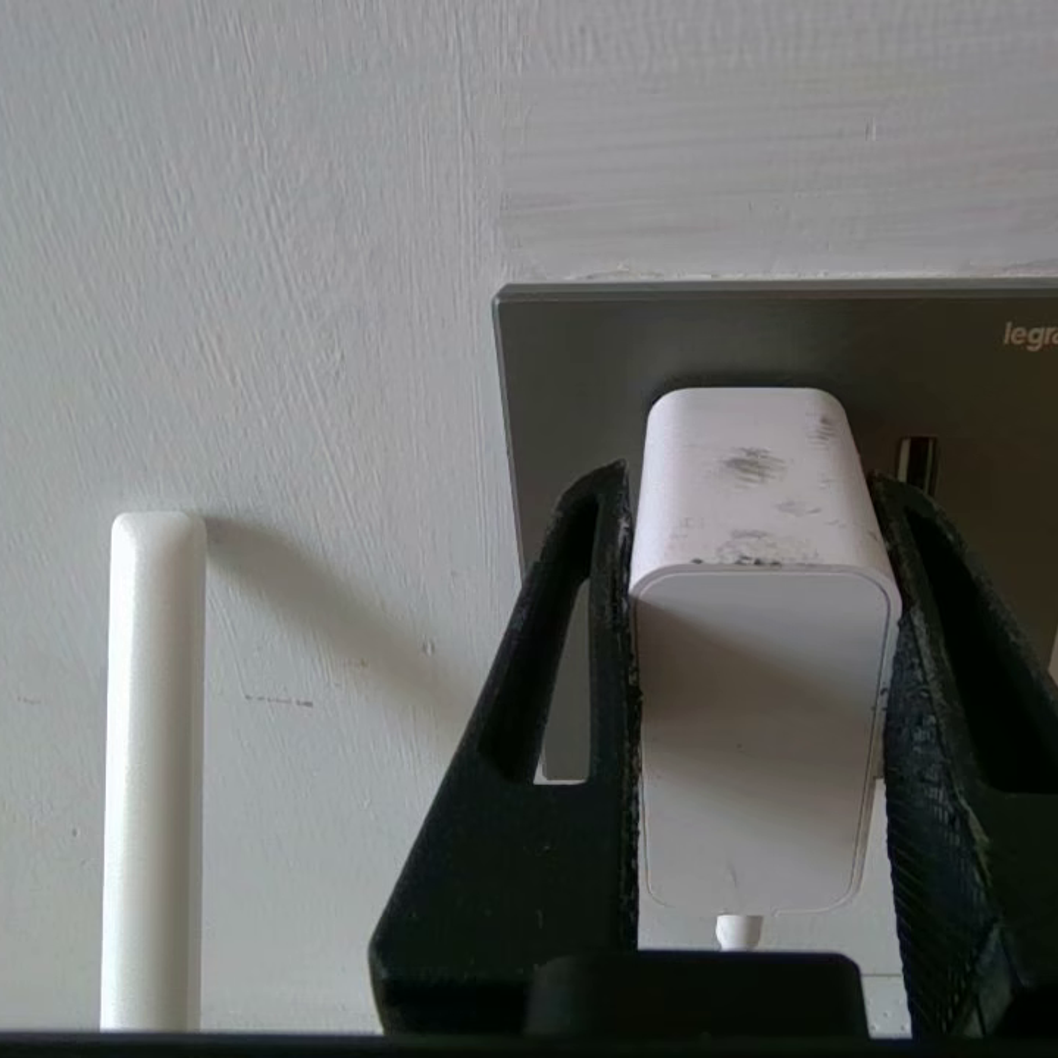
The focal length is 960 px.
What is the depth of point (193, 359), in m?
0.142
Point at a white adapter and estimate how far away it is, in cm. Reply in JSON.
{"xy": [764, 597], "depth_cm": 10.1}
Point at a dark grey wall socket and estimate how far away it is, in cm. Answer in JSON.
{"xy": [961, 362], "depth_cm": 12.9}
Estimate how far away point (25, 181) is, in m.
0.135
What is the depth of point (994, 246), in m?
0.128
